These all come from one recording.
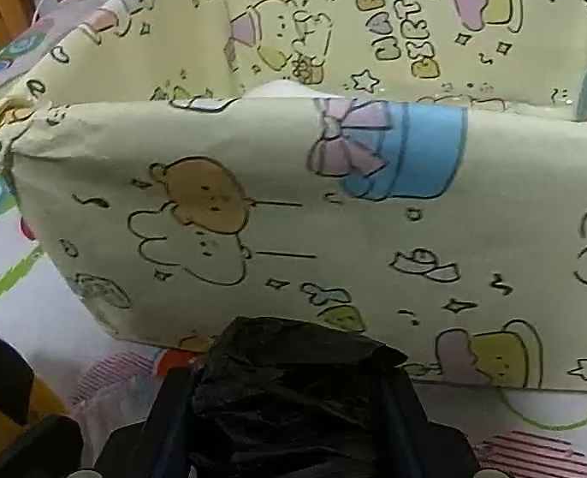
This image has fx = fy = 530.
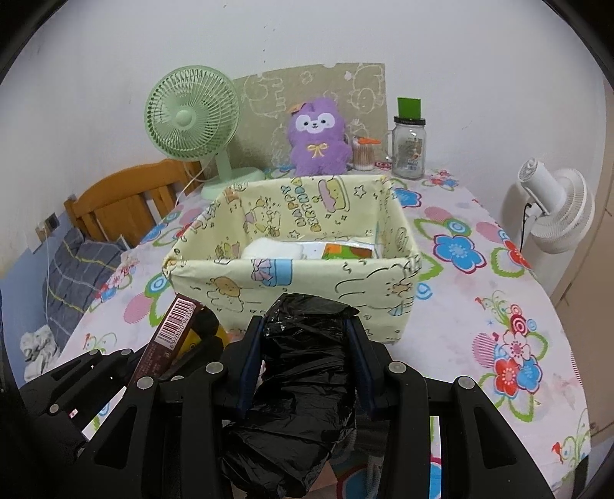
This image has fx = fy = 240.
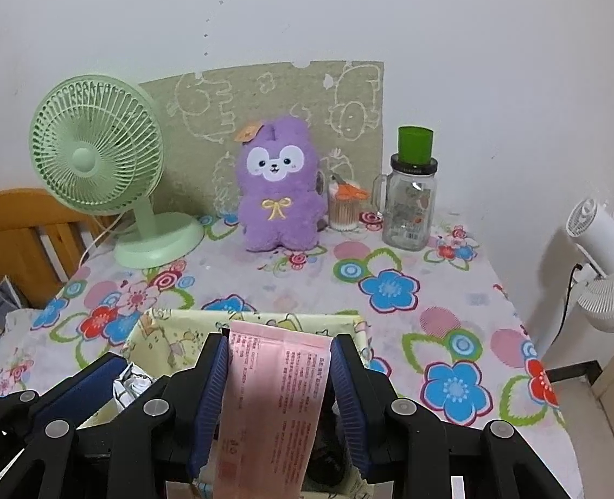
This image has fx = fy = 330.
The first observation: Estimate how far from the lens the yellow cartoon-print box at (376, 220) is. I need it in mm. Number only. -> 107
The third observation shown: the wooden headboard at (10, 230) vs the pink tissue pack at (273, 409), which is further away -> wooden headboard
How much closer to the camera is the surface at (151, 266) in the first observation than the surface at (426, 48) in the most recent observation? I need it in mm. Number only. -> 339
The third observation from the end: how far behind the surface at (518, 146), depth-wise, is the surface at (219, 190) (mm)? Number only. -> 23
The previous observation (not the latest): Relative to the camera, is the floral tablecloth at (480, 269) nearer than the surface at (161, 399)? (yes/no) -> no
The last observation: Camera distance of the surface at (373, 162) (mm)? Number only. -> 594
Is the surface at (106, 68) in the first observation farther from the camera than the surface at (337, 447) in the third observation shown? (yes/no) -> no
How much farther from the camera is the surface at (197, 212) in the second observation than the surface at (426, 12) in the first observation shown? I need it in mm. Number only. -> 271
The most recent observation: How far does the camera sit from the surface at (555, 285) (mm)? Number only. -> 722
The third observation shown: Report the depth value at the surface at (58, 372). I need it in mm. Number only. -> 316
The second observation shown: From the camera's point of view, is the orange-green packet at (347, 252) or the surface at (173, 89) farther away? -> surface at (173, 89)
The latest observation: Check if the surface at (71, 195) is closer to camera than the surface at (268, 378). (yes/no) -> no
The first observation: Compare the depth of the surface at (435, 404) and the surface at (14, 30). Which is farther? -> surface at (14, 30)
